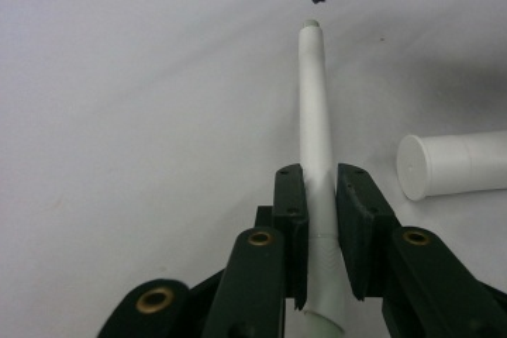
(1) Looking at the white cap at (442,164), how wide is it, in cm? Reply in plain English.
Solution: The width of the white cap at (442,164) is 2.8 cm.
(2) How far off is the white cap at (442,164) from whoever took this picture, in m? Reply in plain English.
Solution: The distance between the lens and the white cap at (442,164) is 0.116 m.
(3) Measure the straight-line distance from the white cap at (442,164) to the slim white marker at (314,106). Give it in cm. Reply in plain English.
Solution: Straight-line distance, the white cap at (442,164) to the slim white marker at (314,106): 5.4 cm.
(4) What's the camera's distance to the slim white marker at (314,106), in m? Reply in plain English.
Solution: Looking through the camera, the slim white marker at (314,106) is about 0.120 m away.
